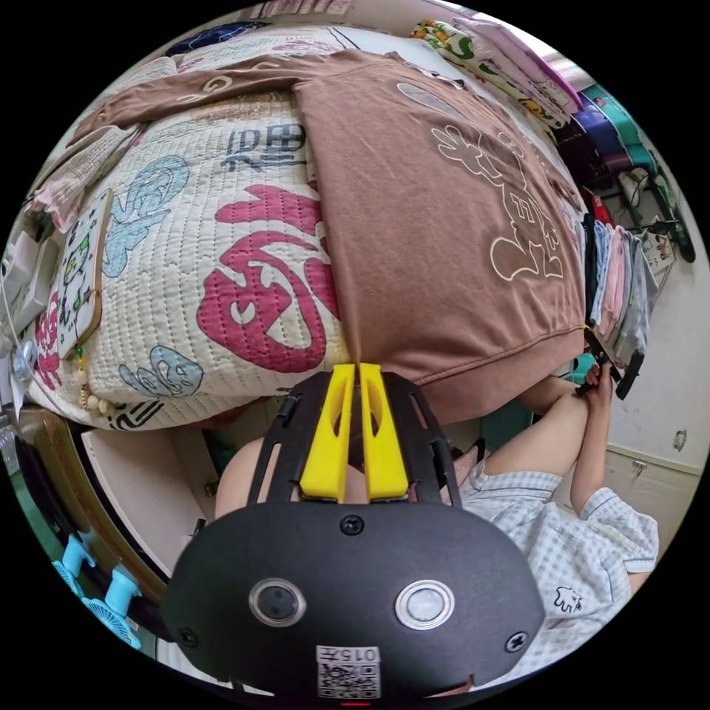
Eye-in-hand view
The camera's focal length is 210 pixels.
**Question:** What depth does the camera see pixel (333, 206) at? Tell me briefly.
**Answer:** Looks like 0.172 meters.

**Question:** How far is pixel (328, 539) from me, looking through this camera? Tell me briefly.
**Answer:** About 0.043 meters.

**Question:** Tell me how far into the scene pixel (182, 381) sits, measured from the camera. Answer in a sentence.
**Answer:** The depth is 0.156 meters.

**Question:** How far away does pixel (197, 337) sit from the point where this was shot? Tell me briefly.
**Answer:** Estimated at 0.152 meters.

**Question:** Need the closer of pixel (373, 328) and pixel (504, 366) to the camera. Answer in a sentence.
**Answer:** Pixel (373, 328) is closer to the camera.

**Question:** How far away from the viewer does pixel (509, 239) sit? Answer in a sentence.
**Answer:** The camera is 0.254 meters from pixel (509, 239).

